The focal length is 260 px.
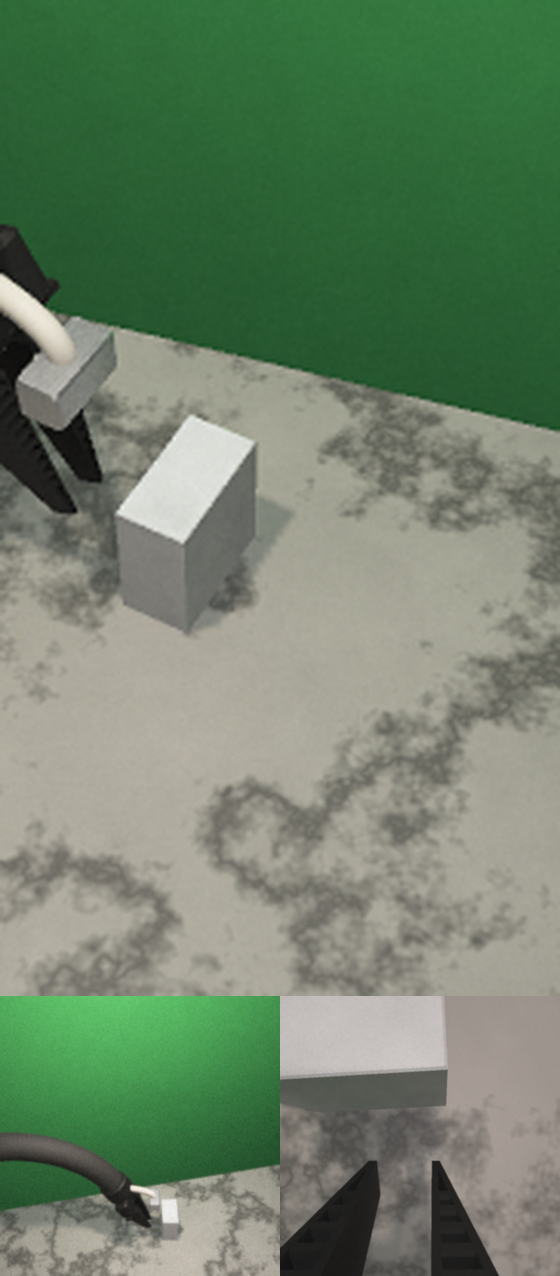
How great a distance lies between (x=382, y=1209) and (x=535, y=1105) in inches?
4.11

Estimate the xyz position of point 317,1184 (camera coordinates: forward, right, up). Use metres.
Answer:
(0.154, -0.059, -0.028)

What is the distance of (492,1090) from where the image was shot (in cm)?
14.6

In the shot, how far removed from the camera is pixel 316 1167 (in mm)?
155

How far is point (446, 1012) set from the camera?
0.150m

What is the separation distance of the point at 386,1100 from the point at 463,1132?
0.049 m

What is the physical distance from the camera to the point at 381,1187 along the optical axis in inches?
5.94

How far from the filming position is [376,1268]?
0.150 metres

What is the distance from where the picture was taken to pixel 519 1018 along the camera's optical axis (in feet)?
0.478

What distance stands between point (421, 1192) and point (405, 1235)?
0.086ft

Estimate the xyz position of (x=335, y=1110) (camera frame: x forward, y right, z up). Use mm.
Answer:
(148, -47, 14)

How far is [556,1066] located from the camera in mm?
143

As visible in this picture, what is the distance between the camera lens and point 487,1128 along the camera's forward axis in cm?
14.6

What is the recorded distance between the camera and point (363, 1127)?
6.01 inches

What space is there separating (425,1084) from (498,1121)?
0.069 metres

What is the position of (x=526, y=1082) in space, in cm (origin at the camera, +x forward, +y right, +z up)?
(14.4, 6.0, 3.0)
